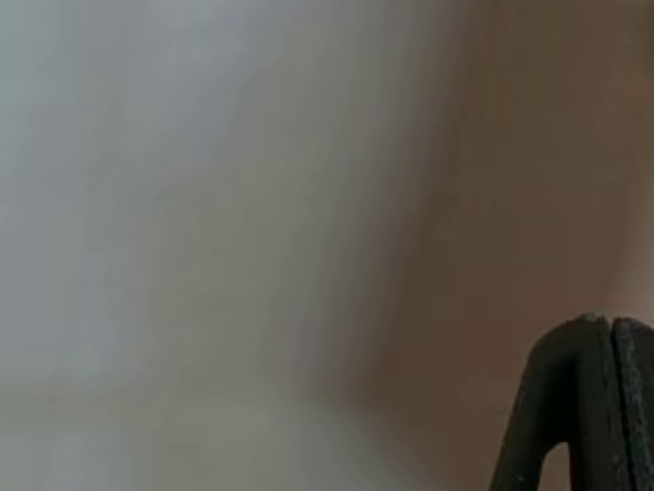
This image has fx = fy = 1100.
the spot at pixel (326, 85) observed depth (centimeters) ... 36.1
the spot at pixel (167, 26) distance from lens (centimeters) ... 33.7
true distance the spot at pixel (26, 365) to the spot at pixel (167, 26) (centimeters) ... 10.9
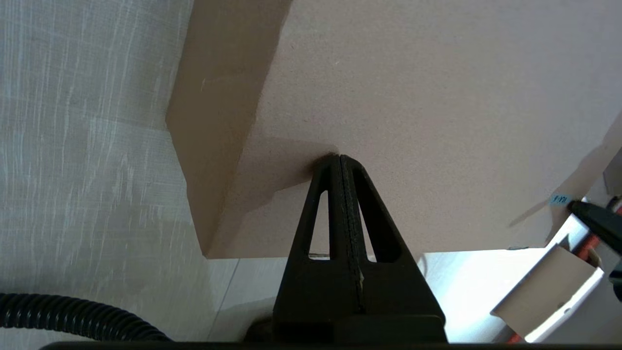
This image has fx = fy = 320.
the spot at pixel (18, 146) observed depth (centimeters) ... 18.0
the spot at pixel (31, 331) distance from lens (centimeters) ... 24.0
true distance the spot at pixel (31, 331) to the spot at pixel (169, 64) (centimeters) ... 22.9
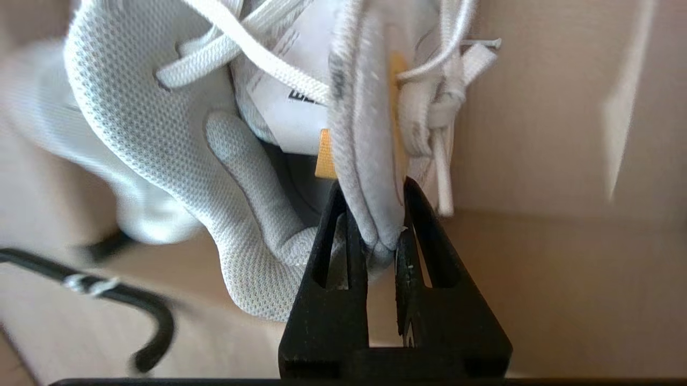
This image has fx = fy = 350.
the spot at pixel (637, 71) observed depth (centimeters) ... 14.8
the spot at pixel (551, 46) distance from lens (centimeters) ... 15.4
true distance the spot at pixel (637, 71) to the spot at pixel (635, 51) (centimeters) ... 0.9
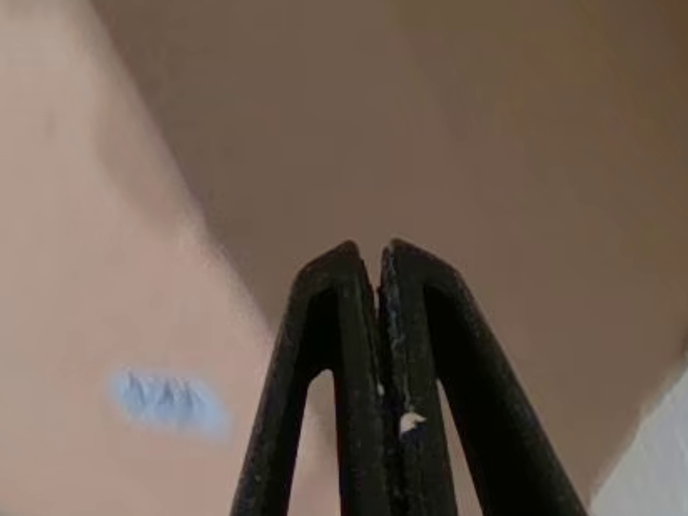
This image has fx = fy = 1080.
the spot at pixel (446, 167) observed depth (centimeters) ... 16.4
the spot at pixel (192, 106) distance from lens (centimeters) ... 13.7
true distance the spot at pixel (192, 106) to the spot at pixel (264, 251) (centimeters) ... 2.1
